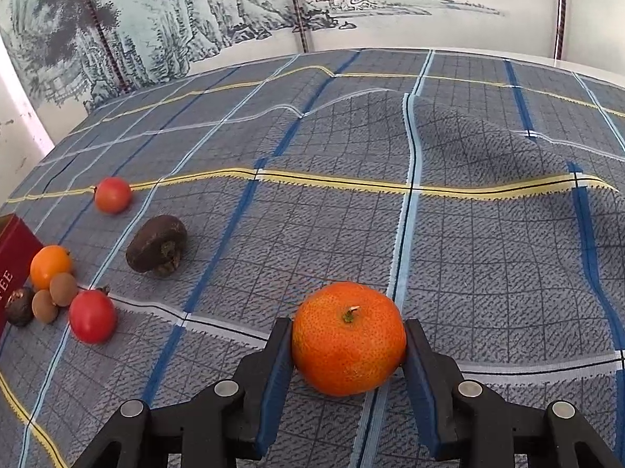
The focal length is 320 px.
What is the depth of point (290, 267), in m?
0.164
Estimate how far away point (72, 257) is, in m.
0.204
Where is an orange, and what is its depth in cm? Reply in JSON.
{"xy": [349, 335], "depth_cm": 10.0}
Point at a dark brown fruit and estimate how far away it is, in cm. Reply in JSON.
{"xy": [156, 250], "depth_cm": 15.6}
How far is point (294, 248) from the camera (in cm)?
17.2
